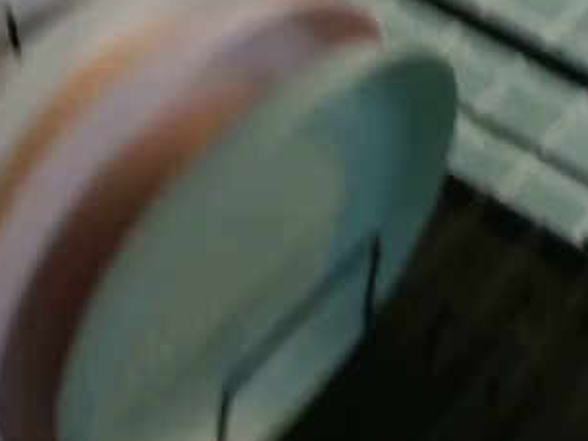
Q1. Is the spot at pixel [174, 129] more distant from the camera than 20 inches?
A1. no

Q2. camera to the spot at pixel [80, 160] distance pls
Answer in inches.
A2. 11.7 inches

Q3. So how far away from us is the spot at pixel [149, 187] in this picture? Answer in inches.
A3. 12.0 inches

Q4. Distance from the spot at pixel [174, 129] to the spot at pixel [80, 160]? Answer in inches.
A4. 1.0 inches

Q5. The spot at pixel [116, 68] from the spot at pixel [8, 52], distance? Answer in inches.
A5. 9.1 inches

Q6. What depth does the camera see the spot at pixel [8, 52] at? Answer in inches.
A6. 20.6 inches

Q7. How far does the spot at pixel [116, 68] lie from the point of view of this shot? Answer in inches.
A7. 12.1 inches

